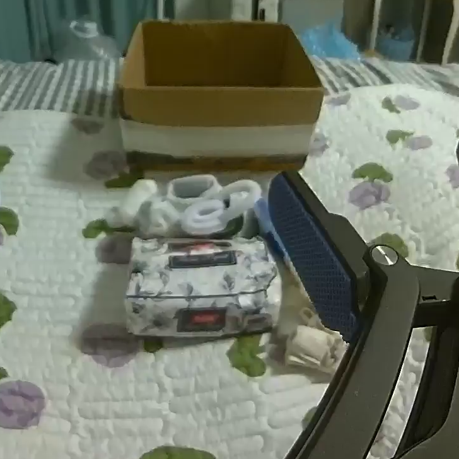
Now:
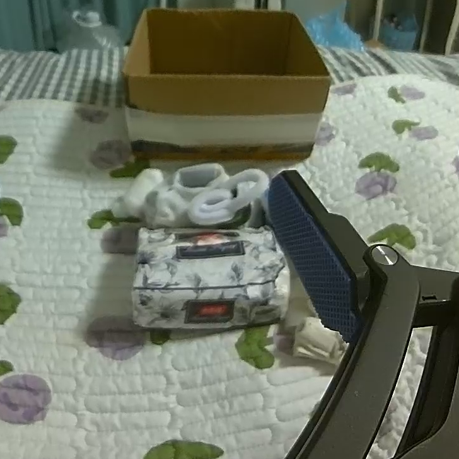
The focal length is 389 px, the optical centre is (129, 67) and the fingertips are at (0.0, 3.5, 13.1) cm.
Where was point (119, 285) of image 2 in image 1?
[113, 294]
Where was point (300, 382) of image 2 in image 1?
[292, 390]
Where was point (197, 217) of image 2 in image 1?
[190, 227]
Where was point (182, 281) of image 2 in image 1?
[175, 289]
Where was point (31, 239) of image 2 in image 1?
[26, 249]
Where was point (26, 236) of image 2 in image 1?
[22, 246]
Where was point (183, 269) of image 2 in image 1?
[175, 278]
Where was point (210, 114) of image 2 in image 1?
[205, 126]
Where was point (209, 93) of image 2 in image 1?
[204, 106]
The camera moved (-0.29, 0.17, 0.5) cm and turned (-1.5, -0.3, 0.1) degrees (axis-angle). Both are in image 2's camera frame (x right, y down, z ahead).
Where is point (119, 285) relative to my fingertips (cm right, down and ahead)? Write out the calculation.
In image 1: (113, 294)
Lens distortion: too large to triangulate
Depth ~ 29.2 cm
Right of the camera ~ -0.9 cm
Down from the camera ~ 18.4 cm
Offset = (right, down, depth) - fingertips = (-0.9, 18.4, 29.2) - (0.0, 3.5, 13.1) = (-0.9, 14.9, 16.1) cm
Between the fingers? no
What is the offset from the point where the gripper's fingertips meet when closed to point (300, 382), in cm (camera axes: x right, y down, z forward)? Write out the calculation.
In image 1: (292, 390)
Lens distortion: too large to triangulate
Depth ~ 18.3 cm
Right of the camera ~ 11.8 cm
Down from the camera ~ 21.8 cm
Offset = (right, down, depth) - fingertips = (11.8, 21.8, 18.3) - (0.0, 3.5, 13.1) = (11.8, 18.3, 5.2) cm
Between the fingers? no
